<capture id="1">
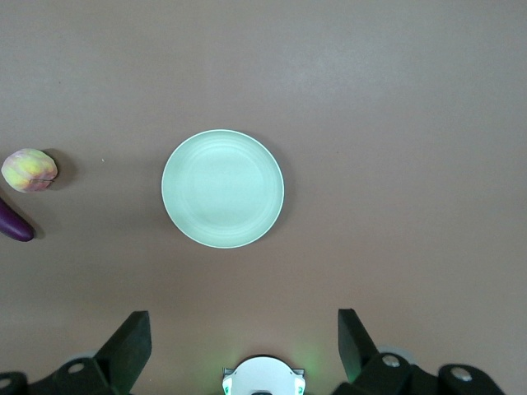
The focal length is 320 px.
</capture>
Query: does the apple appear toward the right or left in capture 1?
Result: left
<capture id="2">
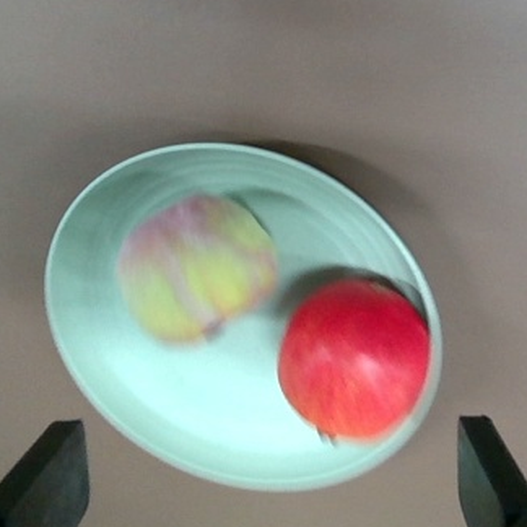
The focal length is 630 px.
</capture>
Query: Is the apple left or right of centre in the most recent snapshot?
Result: right
